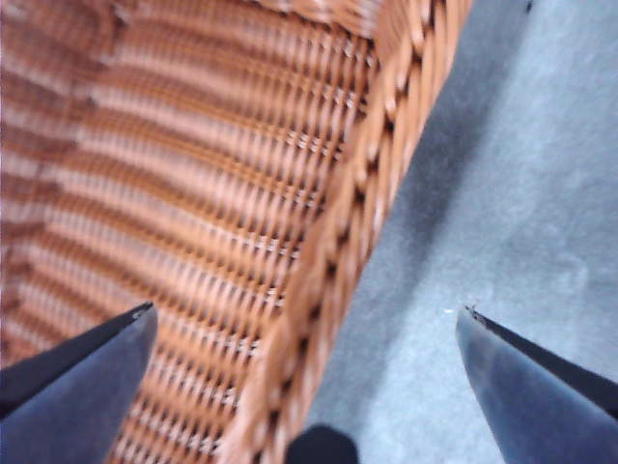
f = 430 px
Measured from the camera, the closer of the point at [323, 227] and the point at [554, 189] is the point at [323, 227].
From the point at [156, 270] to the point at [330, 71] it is 12 cm.
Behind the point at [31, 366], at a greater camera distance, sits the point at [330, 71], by 10 cm.
